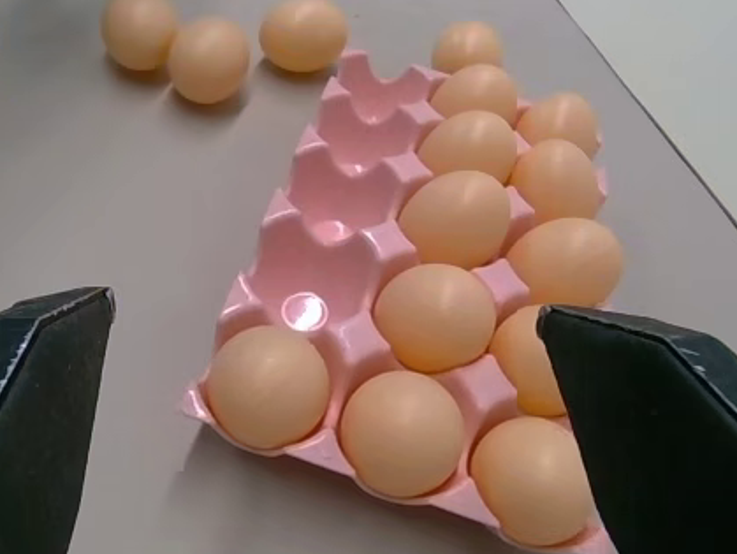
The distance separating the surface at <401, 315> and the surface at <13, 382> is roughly 18.2 centimeters.
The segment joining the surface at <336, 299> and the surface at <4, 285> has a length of 12.5 centimeters.
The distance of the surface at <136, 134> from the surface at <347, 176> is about 10.4 centimeters.
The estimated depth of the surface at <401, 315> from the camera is 23.9 centimeters.
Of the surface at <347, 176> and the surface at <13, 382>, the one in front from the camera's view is the surface at <13, 382>.
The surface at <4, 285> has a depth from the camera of 24.5 centimeters.
